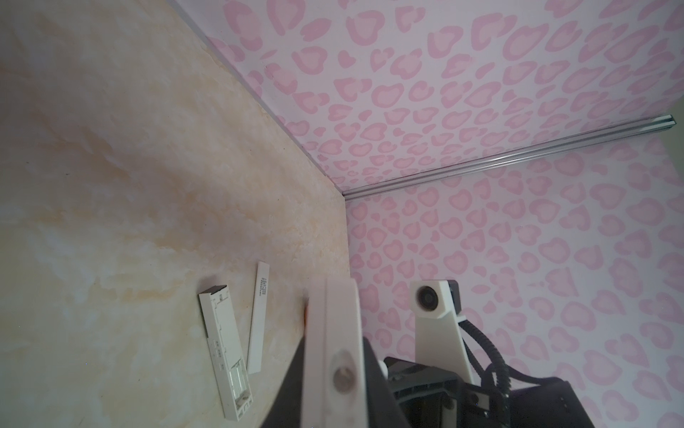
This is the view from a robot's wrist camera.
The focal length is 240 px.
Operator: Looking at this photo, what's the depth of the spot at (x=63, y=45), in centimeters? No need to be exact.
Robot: 21
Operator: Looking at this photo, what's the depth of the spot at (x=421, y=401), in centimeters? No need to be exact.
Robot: 19
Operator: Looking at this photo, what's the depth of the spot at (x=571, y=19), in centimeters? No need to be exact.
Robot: 43
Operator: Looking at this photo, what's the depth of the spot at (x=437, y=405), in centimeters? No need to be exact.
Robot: 18
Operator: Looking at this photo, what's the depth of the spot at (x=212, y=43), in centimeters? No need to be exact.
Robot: 39
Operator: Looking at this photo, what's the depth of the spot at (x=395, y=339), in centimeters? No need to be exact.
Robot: 80
